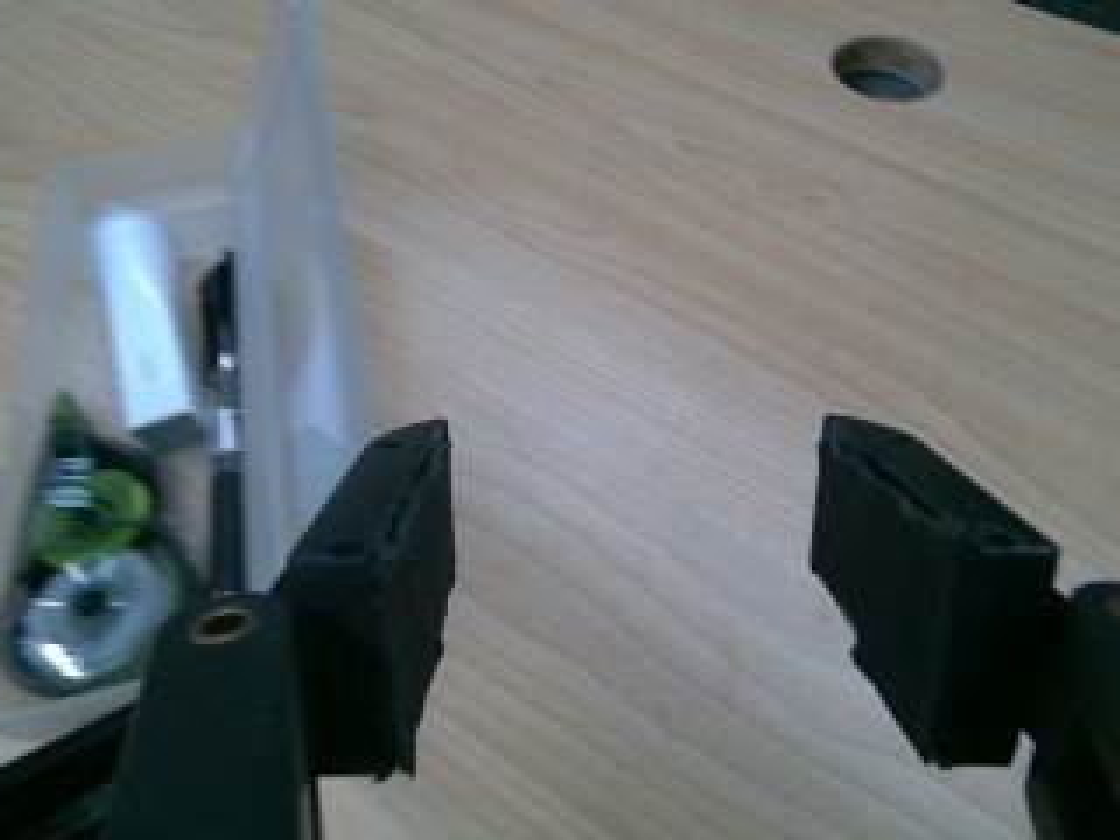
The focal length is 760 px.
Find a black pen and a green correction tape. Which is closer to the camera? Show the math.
Black pen: at (222, 351), depth ≈ 25.4 cm
Green correction tape: at (106, 579), depth ≈ 20.1 cm
Comparison: 20.1 < 25.4
Closer to the camera: green correction tape
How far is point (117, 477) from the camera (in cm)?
21.7
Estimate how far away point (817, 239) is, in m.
0.285
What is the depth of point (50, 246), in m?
0.290
